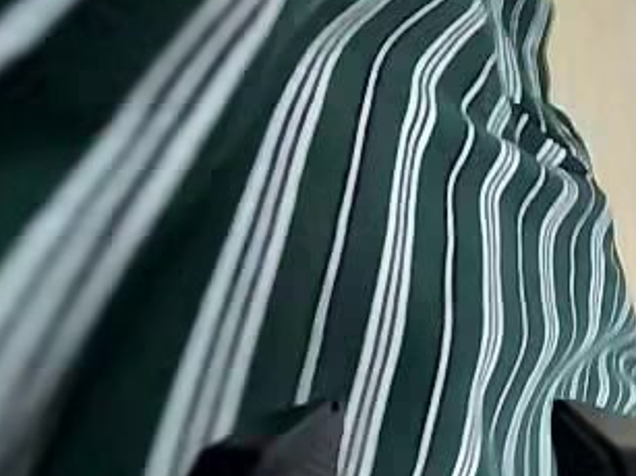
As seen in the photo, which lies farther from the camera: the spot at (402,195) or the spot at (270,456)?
the spot at (402,195)
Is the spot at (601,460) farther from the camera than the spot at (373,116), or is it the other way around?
the spot at (373,116)
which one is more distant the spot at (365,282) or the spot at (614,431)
the spot at (365,282)
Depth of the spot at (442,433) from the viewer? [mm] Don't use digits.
one hundred sixty-nine millimetres
